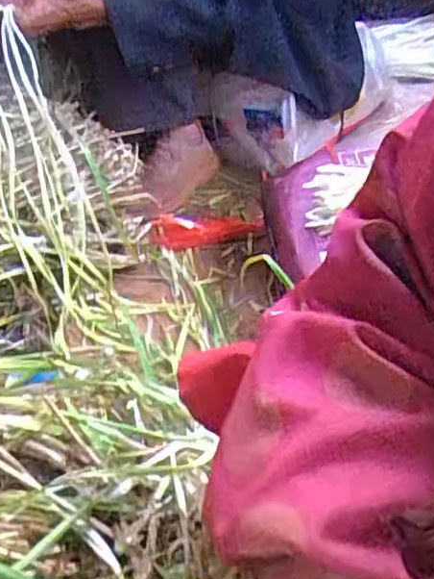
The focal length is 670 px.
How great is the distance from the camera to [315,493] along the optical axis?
0.836ft

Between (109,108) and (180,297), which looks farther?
(109,108)

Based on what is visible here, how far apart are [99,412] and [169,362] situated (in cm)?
27.2

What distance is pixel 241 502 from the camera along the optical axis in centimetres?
27.2

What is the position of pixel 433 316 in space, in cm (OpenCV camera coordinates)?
(9.8, 1.2, 30.8)

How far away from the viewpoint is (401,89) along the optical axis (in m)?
1.49

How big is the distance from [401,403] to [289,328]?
2.47 inches

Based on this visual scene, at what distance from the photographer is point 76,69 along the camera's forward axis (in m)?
1.26

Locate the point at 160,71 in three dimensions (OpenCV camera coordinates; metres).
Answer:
(-0.104, -0.402, 1.205)

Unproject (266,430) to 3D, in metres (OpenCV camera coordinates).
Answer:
(0.020, 0.058, 0.283)

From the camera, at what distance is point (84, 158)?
0.96 meters

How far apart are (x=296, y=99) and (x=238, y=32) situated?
0.608 feet

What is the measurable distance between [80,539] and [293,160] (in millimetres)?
874

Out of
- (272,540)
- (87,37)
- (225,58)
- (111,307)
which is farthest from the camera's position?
(225,58)

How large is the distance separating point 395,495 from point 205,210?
937 millimetres

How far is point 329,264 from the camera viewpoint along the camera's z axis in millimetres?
330

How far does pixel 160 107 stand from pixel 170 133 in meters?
0.20

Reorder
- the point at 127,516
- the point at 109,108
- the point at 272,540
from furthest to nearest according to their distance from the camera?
the point at 109,108, the point at 127,516, the point at 272,540

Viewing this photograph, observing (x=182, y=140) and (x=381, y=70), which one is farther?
(x=381, y=70)

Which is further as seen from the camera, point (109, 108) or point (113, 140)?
point (109, 108)

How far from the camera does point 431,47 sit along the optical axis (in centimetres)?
160.9

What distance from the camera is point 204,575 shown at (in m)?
0.48

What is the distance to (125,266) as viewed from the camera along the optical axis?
99.7 centimetres
